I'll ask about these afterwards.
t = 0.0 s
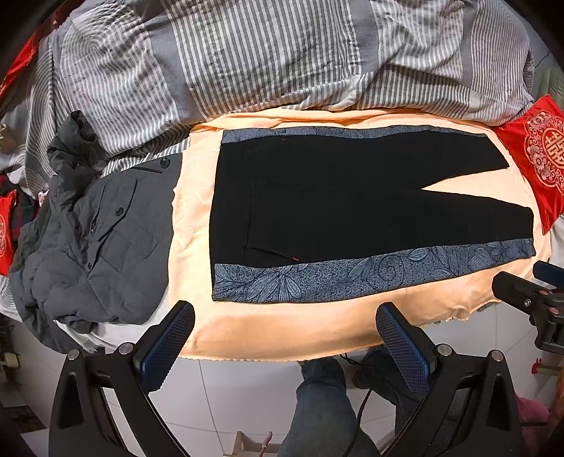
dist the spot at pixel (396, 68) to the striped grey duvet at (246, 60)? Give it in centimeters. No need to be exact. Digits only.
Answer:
34
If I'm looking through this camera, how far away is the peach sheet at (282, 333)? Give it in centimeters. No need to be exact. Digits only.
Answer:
32
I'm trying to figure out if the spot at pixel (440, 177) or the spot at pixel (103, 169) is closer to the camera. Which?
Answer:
spot at pixel (440, 177)
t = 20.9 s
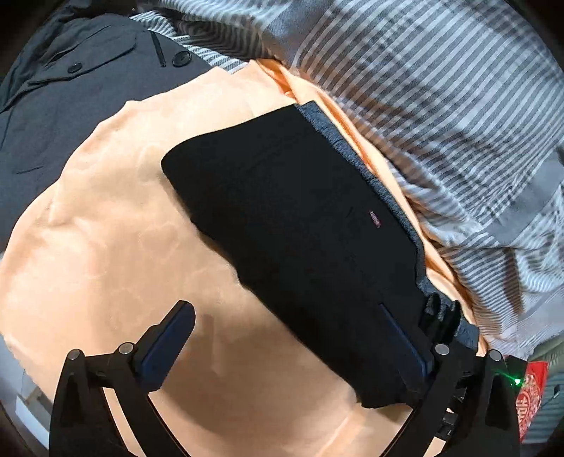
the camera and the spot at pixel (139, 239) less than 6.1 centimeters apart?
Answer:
No.
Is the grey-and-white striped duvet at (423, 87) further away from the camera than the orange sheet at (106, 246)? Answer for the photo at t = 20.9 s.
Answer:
Yes.
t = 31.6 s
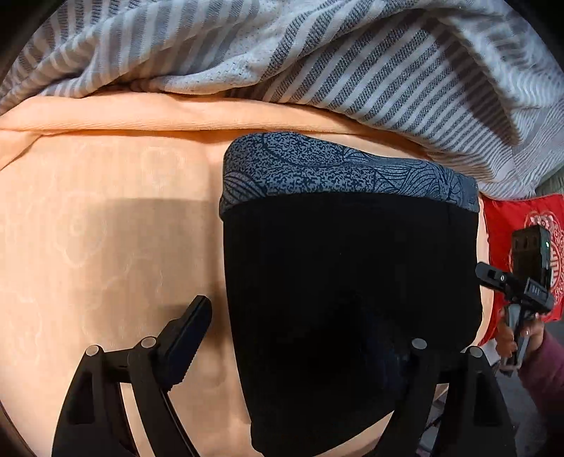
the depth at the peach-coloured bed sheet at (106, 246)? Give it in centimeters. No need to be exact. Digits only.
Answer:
11
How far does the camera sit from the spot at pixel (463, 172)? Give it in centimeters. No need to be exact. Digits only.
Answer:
24
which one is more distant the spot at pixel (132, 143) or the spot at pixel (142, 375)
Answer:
spot at pixel (132, 143)
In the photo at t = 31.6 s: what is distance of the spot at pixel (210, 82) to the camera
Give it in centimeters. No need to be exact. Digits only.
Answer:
11
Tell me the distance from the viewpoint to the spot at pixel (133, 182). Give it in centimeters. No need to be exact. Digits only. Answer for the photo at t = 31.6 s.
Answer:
12
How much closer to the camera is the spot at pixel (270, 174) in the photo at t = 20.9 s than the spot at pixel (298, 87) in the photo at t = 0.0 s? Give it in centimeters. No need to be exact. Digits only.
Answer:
23
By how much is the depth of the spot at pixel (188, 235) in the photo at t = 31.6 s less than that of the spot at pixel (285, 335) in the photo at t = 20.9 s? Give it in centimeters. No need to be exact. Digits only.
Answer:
3
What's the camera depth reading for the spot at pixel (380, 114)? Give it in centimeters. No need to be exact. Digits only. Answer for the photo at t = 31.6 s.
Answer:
15
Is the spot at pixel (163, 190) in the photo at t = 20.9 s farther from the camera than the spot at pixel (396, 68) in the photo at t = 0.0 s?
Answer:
No.
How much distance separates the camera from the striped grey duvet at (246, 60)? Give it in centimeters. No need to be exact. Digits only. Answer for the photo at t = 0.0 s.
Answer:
33
